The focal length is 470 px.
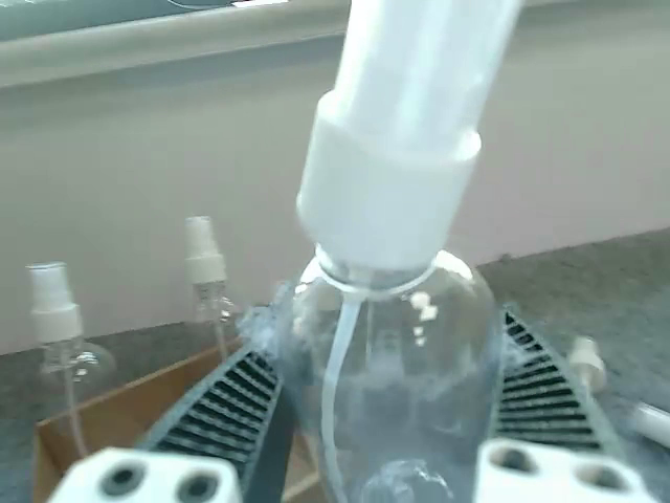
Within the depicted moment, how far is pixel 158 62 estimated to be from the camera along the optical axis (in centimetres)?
36.6

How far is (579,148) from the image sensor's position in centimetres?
46.4

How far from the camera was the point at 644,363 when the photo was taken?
0.326 metres

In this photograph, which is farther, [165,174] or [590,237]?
[590,237]

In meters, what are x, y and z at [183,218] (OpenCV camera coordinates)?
(-0.139, -0.031, 0.434)

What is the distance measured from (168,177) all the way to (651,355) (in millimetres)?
404

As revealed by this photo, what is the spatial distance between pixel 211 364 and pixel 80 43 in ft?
0.830

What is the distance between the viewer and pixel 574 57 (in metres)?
0.432

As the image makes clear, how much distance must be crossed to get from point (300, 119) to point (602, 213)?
12.80 inches

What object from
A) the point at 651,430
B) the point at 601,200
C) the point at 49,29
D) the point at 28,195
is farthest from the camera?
the point at 601,200

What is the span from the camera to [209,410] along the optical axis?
0.312ft

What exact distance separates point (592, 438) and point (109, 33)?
0.391 meters

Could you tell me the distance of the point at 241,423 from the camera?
0.305 feet

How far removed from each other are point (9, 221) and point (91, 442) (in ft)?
0.732

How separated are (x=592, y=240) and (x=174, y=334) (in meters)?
0.437

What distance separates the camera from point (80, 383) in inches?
10.30

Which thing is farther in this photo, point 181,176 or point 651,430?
point 181,176

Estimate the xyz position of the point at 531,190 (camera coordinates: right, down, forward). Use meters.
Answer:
(0.195, -0.061, 0.472)

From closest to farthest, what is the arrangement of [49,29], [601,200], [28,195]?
[49,29], [28,195], [601,200]

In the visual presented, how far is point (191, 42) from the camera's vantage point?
361 mm

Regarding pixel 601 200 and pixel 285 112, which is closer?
pixel 285 112

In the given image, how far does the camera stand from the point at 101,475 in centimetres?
7.3

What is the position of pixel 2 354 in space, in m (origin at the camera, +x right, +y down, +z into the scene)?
(-0.328, 0.101, 0.466)
